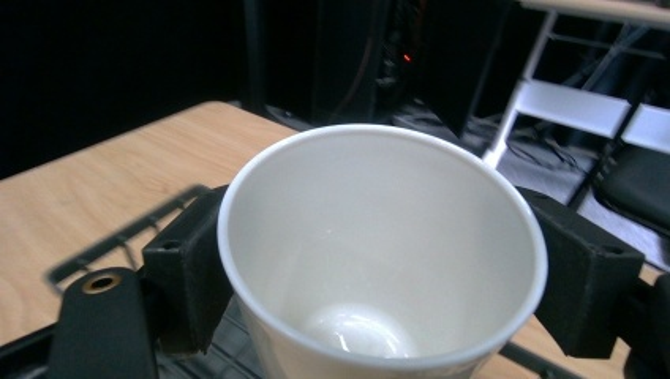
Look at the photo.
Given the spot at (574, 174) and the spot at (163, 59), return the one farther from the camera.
the spot at (574, 174)

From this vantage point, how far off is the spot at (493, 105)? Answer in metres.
around 1.91 m

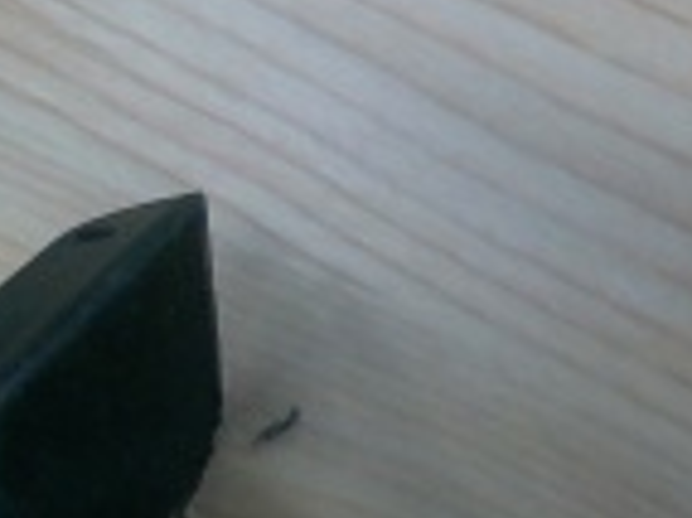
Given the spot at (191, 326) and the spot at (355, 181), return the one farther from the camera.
the spot at (355, 181)

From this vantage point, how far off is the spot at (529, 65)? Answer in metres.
around 0.12 m

